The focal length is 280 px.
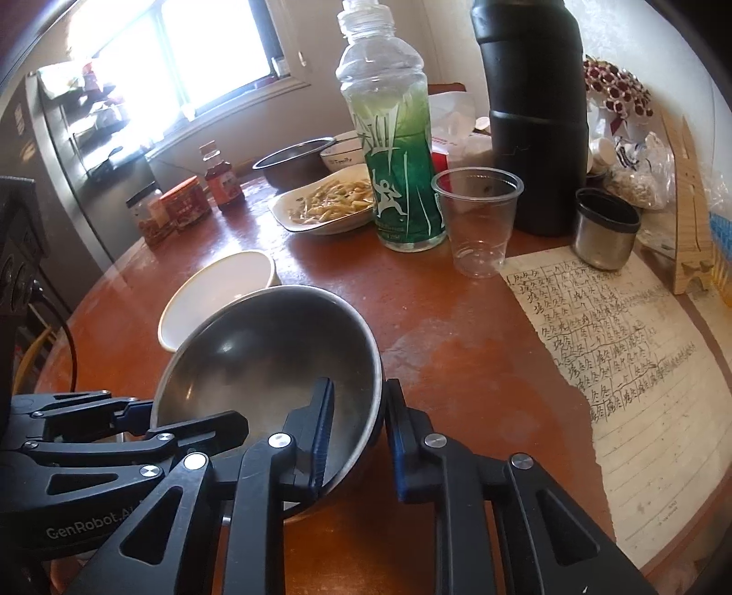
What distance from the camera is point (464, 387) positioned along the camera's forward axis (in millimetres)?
153

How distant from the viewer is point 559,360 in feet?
0.474

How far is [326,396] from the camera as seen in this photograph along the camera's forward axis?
4.16 inches

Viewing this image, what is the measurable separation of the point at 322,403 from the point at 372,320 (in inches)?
4.47

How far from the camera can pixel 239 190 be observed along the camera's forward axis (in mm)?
503

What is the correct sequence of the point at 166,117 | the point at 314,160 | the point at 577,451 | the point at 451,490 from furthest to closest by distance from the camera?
1. the point at 166,117
2. the point at 314,160
3. the point at 577,451
4. the point at 451,490

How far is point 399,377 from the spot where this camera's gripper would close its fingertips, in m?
0.046

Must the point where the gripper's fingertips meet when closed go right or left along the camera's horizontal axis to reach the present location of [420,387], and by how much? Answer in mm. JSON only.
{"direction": "right", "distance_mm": 34}

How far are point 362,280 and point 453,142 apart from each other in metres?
0.178

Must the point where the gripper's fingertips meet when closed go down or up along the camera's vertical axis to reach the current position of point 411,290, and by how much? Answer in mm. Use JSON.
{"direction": "up", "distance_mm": 53}

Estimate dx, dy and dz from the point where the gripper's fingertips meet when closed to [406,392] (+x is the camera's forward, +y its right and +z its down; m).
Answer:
(0.031, 0.026, 0.011)

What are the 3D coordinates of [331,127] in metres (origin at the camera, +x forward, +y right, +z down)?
(1.132, -0.140, -0.878)

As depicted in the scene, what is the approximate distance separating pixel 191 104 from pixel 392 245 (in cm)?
151.6

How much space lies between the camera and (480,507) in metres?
0.050

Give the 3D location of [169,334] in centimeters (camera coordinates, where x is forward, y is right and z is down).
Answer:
(19.1, -15.5, 1.8)

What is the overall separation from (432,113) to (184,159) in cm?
142.6

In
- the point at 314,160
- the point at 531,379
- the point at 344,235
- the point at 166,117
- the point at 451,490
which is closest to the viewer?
the point at 451,490

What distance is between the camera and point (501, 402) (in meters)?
0.140

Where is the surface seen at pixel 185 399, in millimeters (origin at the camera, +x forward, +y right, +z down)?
(130, -98, 49)

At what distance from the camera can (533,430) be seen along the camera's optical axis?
12.3 centimetres

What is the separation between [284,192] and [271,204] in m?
0.170

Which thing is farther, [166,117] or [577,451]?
[166,117]

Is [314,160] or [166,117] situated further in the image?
[166,117]

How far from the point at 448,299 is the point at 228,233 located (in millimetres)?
372

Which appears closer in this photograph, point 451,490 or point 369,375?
point 451,490

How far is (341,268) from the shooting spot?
0.262 m

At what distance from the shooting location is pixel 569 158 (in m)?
0.165
